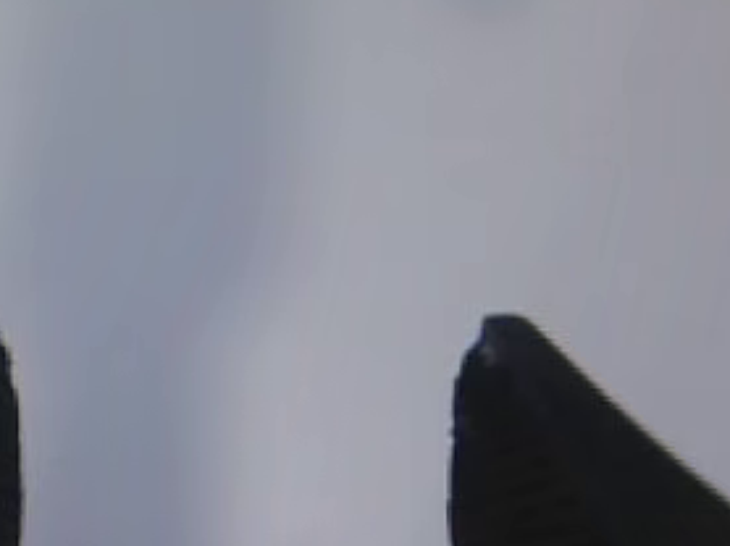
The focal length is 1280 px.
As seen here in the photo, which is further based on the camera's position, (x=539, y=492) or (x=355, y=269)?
(x=355, y=269)

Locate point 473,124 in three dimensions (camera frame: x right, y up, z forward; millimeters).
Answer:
(28, 38, 336)

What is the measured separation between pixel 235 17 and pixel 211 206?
5.0 cm

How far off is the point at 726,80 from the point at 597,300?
66 mm

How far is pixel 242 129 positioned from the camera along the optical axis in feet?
1.09

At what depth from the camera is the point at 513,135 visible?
0.34 metres

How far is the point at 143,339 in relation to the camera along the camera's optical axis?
33.5 centimetres

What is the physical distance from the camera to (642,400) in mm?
348

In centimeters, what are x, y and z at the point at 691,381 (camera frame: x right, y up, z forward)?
(8.3, -2.7, 34.8)

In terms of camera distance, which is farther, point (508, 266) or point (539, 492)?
point (508, 266)

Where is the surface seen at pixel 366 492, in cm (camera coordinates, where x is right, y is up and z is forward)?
(0.0, -5.6, 34.5)

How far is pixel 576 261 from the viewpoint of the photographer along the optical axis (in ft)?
1.12

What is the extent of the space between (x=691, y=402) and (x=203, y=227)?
0.13 metres

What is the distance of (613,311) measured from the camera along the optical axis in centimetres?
34.4

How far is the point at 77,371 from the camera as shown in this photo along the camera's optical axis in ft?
1.10

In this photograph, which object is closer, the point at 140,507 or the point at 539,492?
the point at 539,492

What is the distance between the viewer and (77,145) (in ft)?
1.08

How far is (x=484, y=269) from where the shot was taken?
0.34 meters

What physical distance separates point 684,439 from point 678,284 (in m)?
0.04

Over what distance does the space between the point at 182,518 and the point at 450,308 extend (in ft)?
0.29

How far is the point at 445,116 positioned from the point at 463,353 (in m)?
0.06
